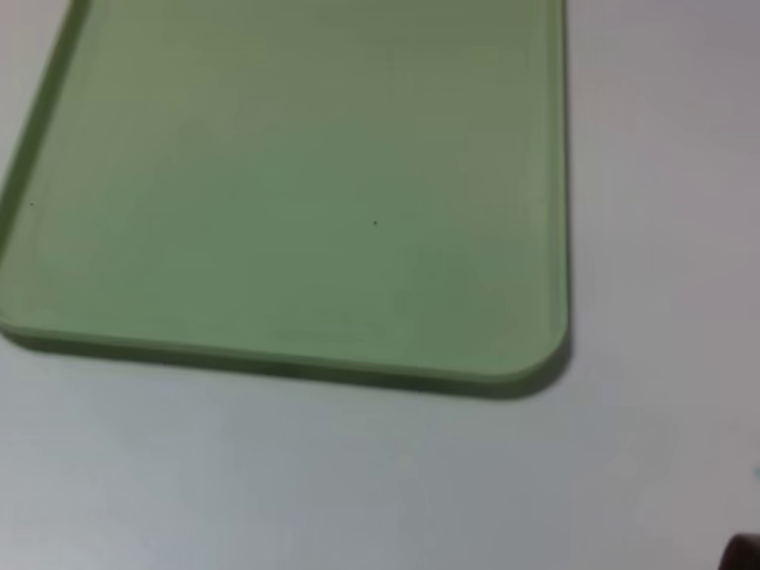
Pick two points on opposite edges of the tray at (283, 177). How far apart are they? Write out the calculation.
Physical size ≈ 27.0 cm
Opposite edges: (0, 198), (567, 198)
Size in the image = 567 − 0 = 567 px
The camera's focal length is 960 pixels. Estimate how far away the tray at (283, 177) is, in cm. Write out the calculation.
Depth = focal length × physical size ÷ size in the image = 960 × 27.0 ÷ 567 = 45.7 cm
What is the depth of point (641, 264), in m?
0.44
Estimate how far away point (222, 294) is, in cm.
43.8
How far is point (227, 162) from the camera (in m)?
0.48
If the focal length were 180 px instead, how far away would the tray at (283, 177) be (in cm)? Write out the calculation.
Depth = focal length × physical size ÷ size in the image = 180 × 27.0 ÷ 567 = 8.6 cm
